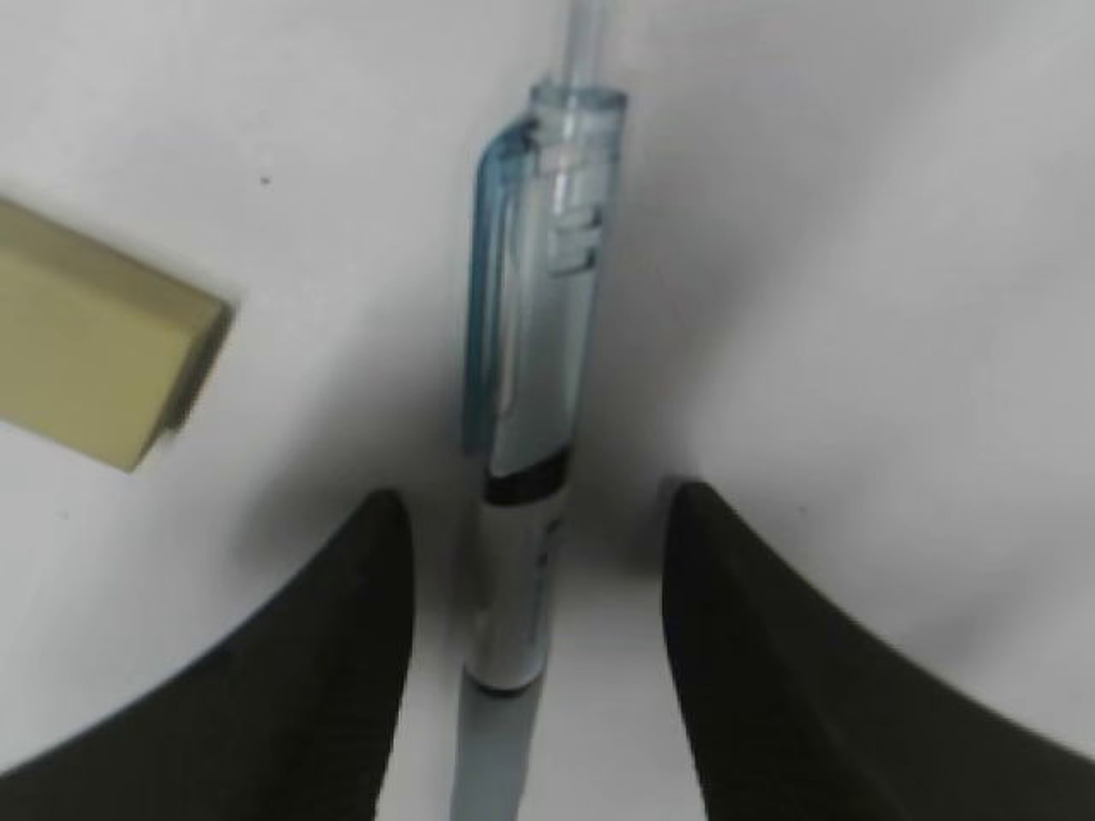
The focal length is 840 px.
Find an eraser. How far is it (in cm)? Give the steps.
Location: (94, 360)
Opposite edges: (37, 434), (120, 252)
Apparent size = √((120 − 37)² + (434 − 252)²) = 200 px
Physical size ≈ 2.2 cm
Distance from the camera = focal length × physical size / apparent size = 840 × 2.2 / 200 = 9.2 cm
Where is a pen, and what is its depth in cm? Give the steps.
Location: (532, 413)
Opposite edges: (463, 400), (575, 417)
Apparent size = √((575 − 463)² + (417 − 400)²) = 113 px
Physical size ≈ 1.3 cm
Distance from the camera = focal length × physical size / apparent size = 840 × 1.3 / 113 = 9.7 cm
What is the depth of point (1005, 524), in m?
0.118
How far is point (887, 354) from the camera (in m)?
0.105
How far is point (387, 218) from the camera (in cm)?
9.5
